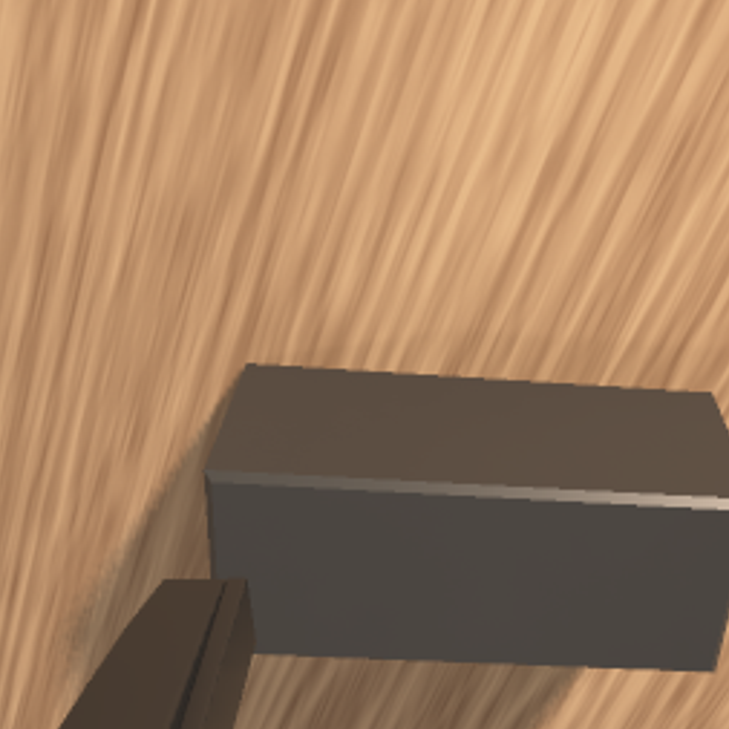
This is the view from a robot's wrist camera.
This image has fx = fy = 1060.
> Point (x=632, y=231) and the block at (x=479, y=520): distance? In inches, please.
Somewhere around 2.2 inches.
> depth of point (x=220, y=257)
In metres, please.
Looks like 0.187 metres.
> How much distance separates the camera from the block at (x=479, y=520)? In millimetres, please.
Depth: 161 millimetres.
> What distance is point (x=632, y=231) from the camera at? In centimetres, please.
It's about 17.8 centimetres away.
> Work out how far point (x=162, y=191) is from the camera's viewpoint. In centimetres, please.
Point (x=162, y=191) sits about 18.3 centimetres away.
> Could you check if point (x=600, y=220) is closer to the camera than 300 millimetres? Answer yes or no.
yes
